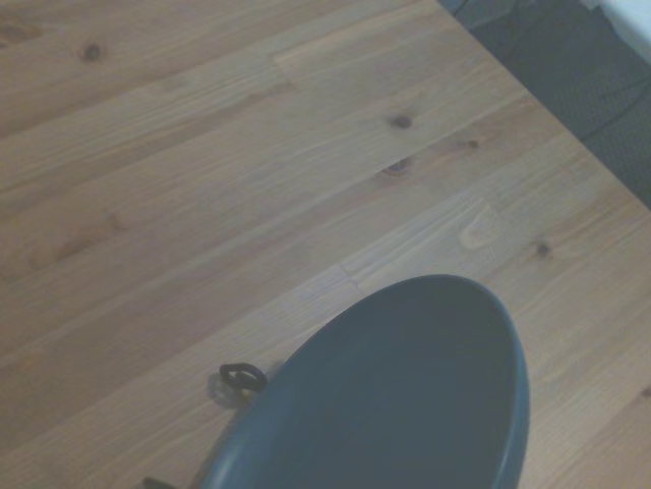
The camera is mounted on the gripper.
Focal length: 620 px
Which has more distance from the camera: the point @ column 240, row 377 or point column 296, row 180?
Point column 296, row 180.
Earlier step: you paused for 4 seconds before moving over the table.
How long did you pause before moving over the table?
I paused for 4 seconds.
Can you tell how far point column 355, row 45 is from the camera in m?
0.542 m.
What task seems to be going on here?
Unclear from this view
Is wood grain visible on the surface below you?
Yes, it is.
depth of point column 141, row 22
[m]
0.510 m.
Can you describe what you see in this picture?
A dark, smooth, rounded object and a small black loop are seen over a wooden surface with knots, with a grey floor area past its edge.
